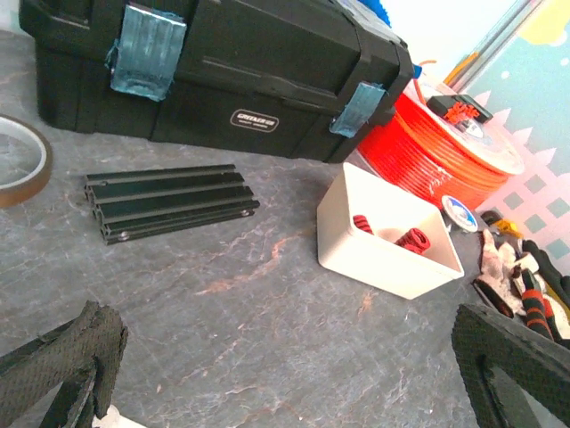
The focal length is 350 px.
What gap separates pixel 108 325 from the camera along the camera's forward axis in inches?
3.53

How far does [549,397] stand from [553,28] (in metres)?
0.855

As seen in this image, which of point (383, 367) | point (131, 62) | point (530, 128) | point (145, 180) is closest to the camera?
point (131, 62)

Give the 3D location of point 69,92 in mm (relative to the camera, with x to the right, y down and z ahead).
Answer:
(-195, -112, 288)

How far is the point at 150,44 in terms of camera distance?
269mm

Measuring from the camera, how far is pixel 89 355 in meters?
0.082

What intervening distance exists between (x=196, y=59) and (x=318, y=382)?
11.44 inches

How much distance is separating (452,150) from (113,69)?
449 mm

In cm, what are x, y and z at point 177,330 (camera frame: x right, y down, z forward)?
(-9.2, 7.7, 25.9)

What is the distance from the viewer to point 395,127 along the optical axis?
54.8 centimetres

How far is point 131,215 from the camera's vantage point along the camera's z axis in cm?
28.1

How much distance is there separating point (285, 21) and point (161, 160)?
0.181 meters

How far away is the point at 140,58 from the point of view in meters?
0.275

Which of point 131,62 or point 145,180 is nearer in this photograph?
point 131,62

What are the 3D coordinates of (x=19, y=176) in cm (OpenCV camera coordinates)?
(-22.3, -4.0, 27.0)

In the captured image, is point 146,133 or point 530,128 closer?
point 146,133

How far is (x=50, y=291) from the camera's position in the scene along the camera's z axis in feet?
0.758

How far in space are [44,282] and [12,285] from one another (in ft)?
0.056

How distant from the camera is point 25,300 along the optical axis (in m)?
0.220

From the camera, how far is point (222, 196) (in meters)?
0.346

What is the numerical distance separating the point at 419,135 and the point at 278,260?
0.318m

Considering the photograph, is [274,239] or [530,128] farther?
[530,128]

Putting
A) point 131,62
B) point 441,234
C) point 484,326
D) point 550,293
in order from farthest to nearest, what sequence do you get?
point 550,293 → point 441,234 → point 131,62 → point 484,326
